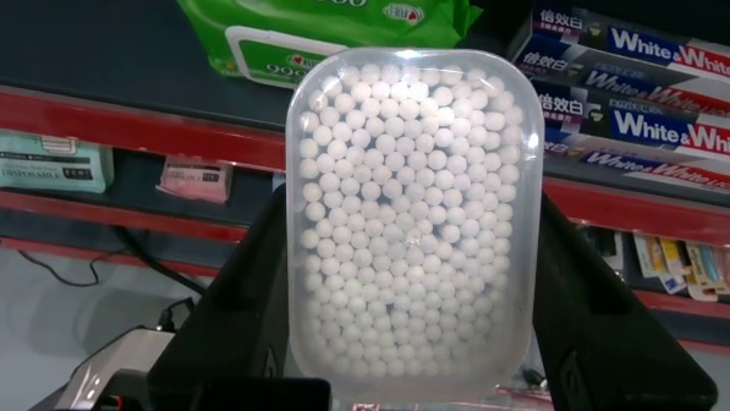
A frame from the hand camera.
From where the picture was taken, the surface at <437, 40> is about 27.5 centimeters away.
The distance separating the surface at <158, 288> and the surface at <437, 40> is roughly 128.0 centimeters.
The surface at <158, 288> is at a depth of 127.9 centimeters.
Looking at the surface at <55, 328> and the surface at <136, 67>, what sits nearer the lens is the surface at <136, 67>.
